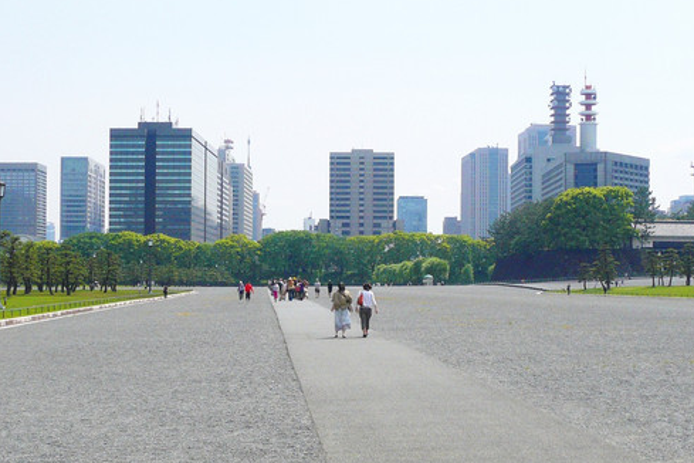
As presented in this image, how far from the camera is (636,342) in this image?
22738mm

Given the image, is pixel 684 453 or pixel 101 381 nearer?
pixel 684 453

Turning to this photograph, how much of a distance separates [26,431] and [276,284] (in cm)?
5985

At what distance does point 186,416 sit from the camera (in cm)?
1115

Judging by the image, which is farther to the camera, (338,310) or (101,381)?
(338,310)

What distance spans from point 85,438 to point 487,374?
8.23m

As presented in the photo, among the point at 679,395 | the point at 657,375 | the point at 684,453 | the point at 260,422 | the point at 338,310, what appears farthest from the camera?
the point at 338,310

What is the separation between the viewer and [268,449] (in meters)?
9.01

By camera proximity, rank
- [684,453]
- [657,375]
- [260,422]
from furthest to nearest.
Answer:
[657,375], [260,422], [684,453]

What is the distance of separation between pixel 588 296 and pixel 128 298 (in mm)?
39549

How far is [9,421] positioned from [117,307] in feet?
146

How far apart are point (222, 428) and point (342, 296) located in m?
15.5

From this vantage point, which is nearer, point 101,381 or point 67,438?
point 67,438

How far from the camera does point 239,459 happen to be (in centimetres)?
851

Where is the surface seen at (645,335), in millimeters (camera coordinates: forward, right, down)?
(25380, 8956, 3139)

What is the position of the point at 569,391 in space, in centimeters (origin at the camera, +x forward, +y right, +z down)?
(1332, 352, 252)

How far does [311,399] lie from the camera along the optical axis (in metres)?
12.5

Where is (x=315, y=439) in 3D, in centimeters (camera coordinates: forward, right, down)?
(951, -35, 235)

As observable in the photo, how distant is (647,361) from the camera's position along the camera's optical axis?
58.6ft

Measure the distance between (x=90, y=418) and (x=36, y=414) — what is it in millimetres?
896

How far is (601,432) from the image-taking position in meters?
9.72

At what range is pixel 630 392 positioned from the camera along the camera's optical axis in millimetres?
13151

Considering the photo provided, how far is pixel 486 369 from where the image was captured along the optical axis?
16.4 metres
